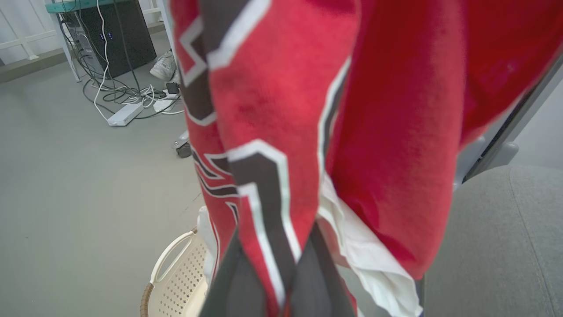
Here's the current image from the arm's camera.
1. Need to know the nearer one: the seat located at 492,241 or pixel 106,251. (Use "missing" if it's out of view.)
seat located at 492,241
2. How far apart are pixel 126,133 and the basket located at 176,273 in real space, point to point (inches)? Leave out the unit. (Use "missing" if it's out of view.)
34.0
